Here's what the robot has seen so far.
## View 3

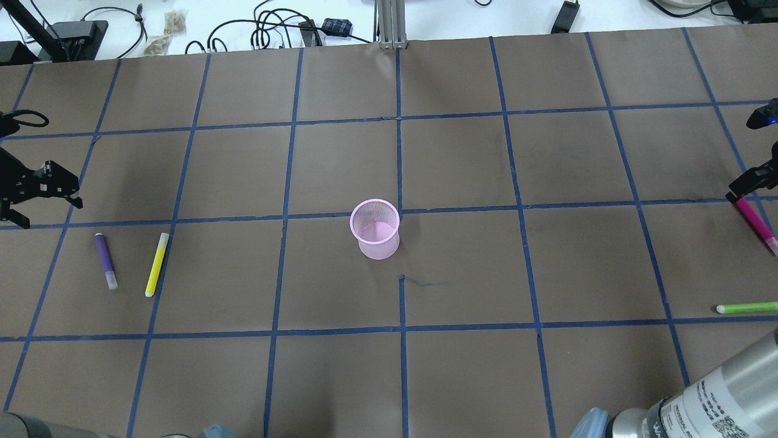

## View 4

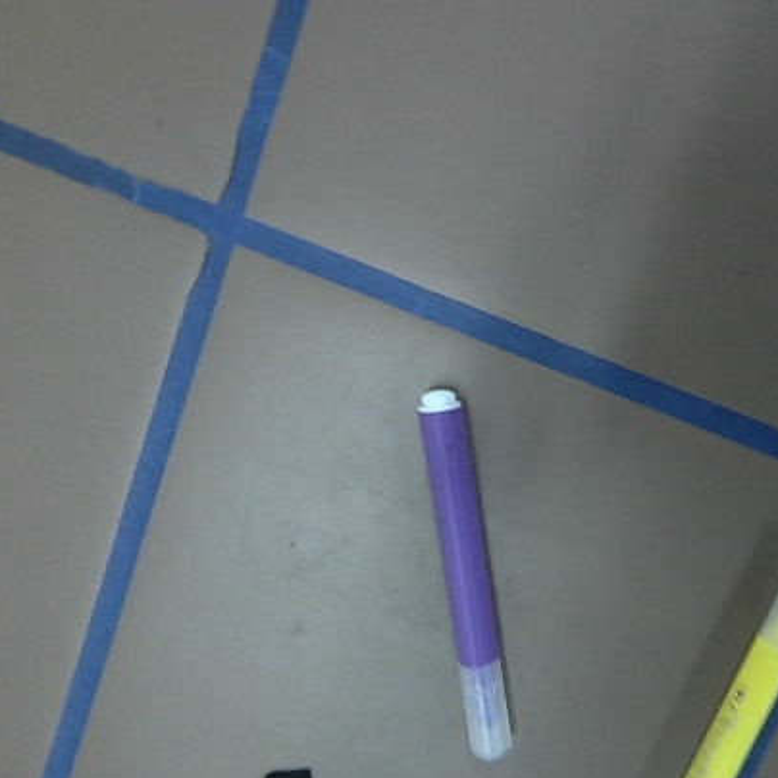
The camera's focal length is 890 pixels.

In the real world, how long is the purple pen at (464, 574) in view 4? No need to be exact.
Judging from the image, the purple pen at (464, 574) in view 4 is about 14 cm long.
